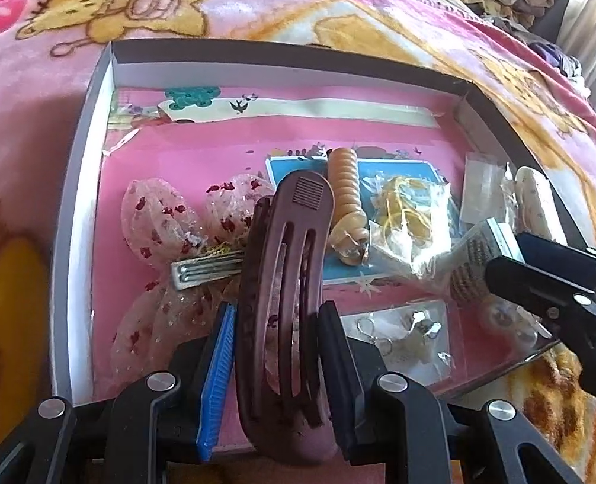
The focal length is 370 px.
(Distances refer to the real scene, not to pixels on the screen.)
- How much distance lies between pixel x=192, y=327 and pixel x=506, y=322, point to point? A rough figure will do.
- Estimated: 15 cm.
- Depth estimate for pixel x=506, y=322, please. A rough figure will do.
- About 16 cm.
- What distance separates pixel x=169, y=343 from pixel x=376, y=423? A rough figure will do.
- approx 8 cm
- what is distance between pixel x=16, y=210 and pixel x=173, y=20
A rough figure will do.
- They're about 24 cm apart.
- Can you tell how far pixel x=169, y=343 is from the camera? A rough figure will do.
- Depth: 12 cm.
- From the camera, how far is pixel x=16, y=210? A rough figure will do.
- Roughly 14 cm from the viewpoint.
